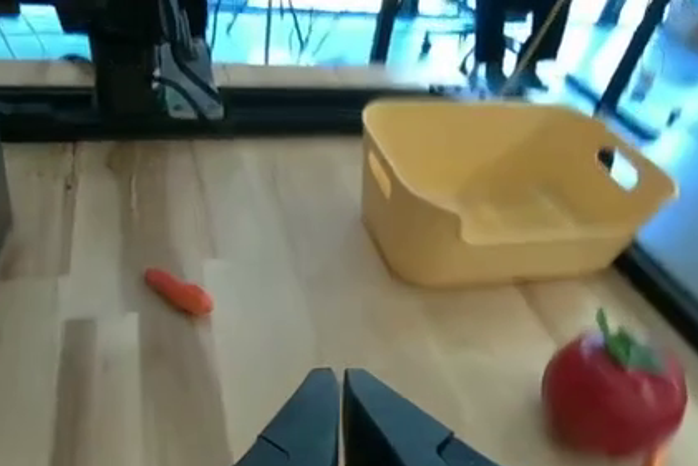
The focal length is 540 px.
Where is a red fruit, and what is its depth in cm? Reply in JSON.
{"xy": [612, 383], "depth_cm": 26.1}
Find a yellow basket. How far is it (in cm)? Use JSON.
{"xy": [498, 206], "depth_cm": 46.5}
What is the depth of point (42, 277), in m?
0.350
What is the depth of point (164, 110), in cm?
48.8
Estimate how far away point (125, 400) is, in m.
0.290
